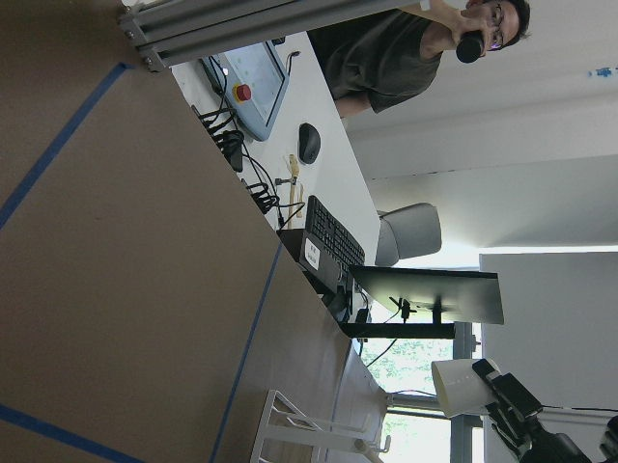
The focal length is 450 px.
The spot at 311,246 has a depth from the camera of one hundred one centimetres.
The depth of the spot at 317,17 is forty-three centimetres.
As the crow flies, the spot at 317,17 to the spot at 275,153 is sixty centimetres.
